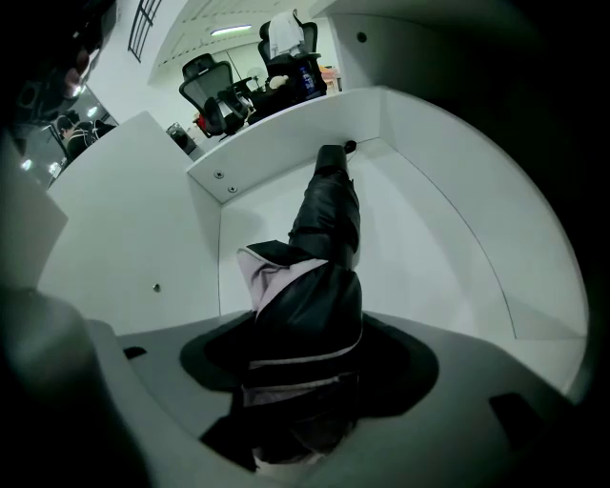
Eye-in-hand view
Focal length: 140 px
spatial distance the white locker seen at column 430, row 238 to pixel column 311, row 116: 7.4 in
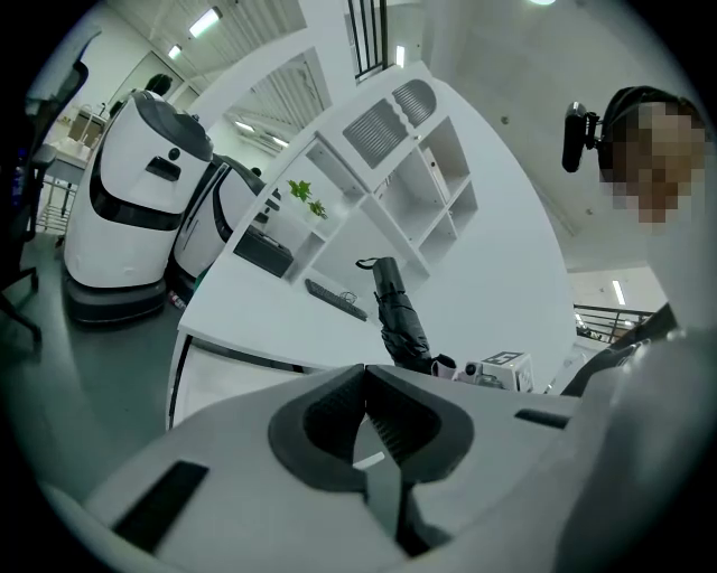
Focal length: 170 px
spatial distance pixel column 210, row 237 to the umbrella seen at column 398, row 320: 49.5 in
